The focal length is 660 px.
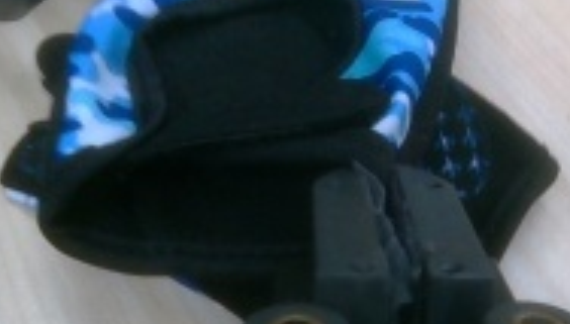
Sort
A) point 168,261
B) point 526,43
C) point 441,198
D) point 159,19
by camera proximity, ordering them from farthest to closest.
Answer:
point 526,43 → point 159,19 → point 168,261 → point 441,198

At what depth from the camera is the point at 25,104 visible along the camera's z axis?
0.178m

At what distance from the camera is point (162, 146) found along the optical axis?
114 mm

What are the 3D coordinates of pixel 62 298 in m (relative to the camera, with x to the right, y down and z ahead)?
(-0.051, 0.031, 0.153)

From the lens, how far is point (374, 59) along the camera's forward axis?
0.128m

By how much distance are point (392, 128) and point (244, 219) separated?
0.031 meters

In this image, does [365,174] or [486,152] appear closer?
[365,174]

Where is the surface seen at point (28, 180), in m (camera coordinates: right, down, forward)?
(-0.060, 0.004, 0.156)

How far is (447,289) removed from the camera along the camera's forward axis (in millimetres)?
73

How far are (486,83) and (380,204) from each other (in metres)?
0.090

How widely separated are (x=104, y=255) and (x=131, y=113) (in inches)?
1.13

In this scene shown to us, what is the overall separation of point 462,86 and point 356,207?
66 millimetres

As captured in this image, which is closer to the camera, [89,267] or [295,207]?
[295,207]

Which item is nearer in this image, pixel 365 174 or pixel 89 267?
pixel 365 174

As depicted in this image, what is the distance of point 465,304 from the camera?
7.3 cm

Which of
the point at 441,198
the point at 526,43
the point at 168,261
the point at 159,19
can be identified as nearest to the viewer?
the point at 441,198

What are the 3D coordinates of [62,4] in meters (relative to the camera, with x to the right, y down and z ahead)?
(-0.064, -0.045, 0.193)

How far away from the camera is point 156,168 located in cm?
11.6

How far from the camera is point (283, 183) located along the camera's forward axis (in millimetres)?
108

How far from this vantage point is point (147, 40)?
0.142 m

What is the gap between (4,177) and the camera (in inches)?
6.43

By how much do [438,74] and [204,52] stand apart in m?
0.048

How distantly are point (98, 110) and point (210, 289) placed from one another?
1.78 inches
